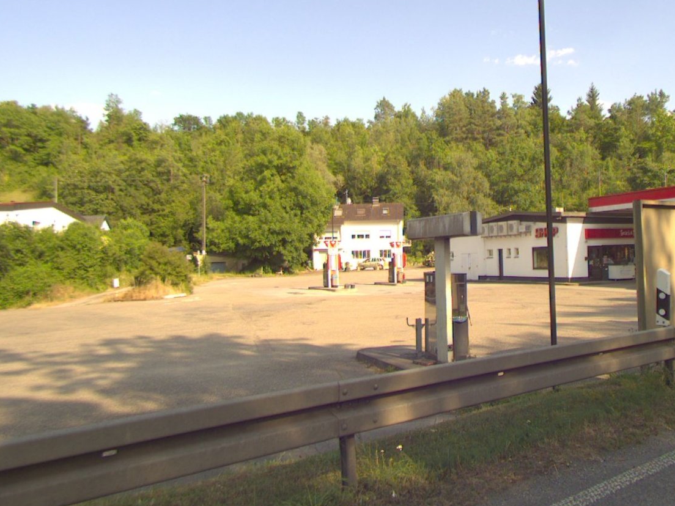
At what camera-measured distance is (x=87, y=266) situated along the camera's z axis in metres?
45.5

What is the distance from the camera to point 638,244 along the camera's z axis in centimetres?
717

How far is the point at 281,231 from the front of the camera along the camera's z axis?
69045 millimetres

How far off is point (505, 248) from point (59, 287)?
99.1 feet

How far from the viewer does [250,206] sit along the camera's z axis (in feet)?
234

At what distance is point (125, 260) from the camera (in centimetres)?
5973

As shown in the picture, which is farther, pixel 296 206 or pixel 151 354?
pixel 296 206

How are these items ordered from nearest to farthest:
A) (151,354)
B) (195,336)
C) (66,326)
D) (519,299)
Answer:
(151,354), (195,336), (66,326), (519,299)

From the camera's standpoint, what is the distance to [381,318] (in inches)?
753

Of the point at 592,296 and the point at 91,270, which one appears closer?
the point at 592,296

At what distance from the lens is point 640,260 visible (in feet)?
23.8

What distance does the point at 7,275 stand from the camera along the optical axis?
42.1m

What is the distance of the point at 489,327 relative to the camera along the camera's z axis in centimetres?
1545

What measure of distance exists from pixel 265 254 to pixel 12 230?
100 feet

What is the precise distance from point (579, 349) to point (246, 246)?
5975 centimetres

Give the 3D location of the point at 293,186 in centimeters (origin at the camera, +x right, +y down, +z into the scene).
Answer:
(-505, -758, 7267)

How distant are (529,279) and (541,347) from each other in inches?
1159

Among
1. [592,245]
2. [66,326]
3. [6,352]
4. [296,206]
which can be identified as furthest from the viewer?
[296,206]

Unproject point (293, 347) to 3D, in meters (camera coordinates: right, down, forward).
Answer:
(-0.93, 1.97, 13.46)

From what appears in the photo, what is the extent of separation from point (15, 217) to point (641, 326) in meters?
55.5

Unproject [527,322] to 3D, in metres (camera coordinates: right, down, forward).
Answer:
(5.32, 1.86, 16.52)

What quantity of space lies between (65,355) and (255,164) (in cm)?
5794

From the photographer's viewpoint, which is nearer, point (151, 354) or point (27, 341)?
point (151, 354)
